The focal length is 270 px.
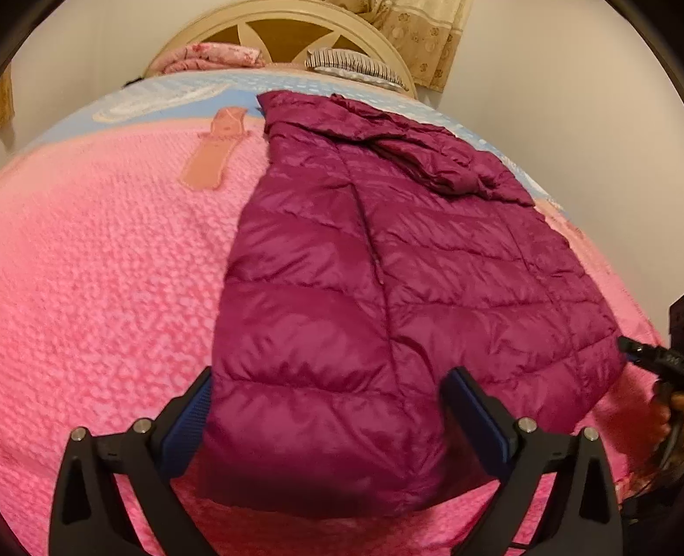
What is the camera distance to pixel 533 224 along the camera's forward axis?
26.1cm

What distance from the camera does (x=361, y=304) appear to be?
11.6 centimetres

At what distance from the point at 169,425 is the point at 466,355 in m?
0.122

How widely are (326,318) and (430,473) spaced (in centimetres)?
7.6

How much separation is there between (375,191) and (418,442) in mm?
165

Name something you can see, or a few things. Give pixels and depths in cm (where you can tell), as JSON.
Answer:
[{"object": "pink floral quilt", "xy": [211, 56]}, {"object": "pink bedspread", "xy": [102, 279]}, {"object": "striped pillow", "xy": [354, 65], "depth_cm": 114.9}, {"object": "cream round headboard", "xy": [280, 30]}]

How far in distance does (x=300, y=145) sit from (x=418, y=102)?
1.245 meters

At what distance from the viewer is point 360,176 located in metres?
0.201

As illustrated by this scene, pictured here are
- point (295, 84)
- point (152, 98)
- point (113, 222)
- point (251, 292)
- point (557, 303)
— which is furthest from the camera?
point (295, 84)

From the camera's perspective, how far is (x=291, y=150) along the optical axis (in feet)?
0.686

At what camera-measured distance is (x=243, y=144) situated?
24.6cm

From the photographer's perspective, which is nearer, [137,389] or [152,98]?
[137,389]

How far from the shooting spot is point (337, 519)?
0.068 metres

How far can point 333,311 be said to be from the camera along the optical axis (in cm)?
10.6

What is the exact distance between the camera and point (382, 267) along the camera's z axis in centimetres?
13.8

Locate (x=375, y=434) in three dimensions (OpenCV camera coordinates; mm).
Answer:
(12, 53, 79)

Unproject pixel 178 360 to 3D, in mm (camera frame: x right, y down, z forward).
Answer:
(-71, 35, 96)

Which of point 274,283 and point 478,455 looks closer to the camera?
point 478,455
